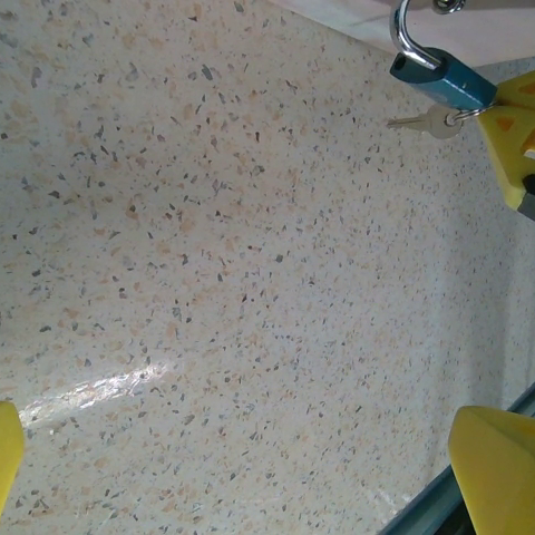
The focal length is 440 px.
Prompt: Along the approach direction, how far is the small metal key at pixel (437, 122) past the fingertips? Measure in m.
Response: 0.099 meters from the fingertips.

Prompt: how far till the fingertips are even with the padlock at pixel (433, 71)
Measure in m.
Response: Still 0.082 meters.

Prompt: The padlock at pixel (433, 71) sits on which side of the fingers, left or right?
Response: The padlock at pixel (433, 71)? right.

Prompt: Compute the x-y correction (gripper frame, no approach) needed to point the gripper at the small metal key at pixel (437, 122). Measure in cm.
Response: Aligning the claw with the small metal key at pixel (437, 122) in gripper coordinates takes 7.4 centimeters right and 4.8 centimeters up.

